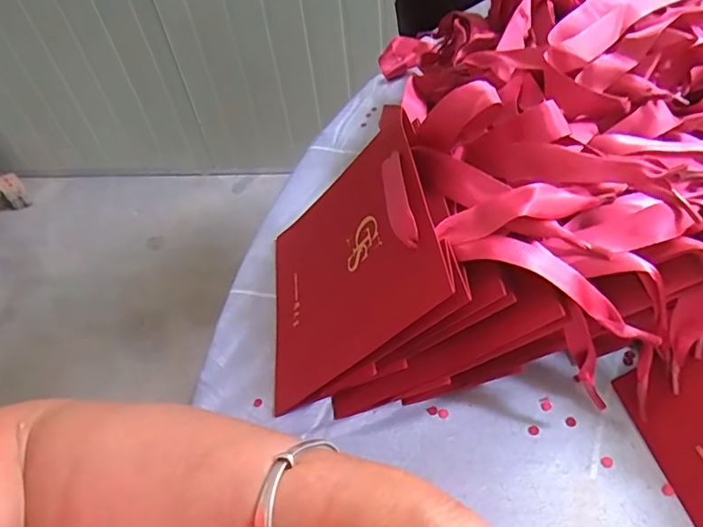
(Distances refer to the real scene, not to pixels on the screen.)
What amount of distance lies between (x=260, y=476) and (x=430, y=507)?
2.65 inches

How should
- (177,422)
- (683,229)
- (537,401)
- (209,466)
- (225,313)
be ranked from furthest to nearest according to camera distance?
(225,313), (537,401), (683,229), (177,422), (209,466)

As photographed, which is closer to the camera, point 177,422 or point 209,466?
point 209,466

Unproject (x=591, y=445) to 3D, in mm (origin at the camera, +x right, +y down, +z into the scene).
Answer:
(126, 96, 268)

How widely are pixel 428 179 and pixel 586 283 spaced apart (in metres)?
0.096

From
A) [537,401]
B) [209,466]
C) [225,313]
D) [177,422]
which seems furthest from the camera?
[225,313]

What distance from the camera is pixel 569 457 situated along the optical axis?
26.5cm

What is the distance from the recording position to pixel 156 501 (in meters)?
0.201

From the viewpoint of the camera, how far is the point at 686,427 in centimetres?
25.4

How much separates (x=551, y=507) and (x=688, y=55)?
35.3cm

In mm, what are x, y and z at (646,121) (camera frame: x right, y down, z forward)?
(182, -88, 315)

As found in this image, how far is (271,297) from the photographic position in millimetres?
348

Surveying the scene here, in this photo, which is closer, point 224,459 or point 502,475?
point 224,459

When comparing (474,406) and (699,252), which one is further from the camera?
(474,406)

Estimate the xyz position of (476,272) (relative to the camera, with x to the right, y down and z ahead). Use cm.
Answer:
(5.7, 0.4, 23.5)

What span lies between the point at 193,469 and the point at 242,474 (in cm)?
2.0

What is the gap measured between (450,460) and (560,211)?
0.140 m

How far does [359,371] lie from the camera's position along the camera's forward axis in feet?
0.854

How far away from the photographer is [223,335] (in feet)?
1.091

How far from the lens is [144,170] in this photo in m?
1.918

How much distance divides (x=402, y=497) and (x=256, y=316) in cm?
18.5

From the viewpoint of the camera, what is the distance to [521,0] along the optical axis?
39.3 centimetres

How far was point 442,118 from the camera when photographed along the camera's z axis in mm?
270
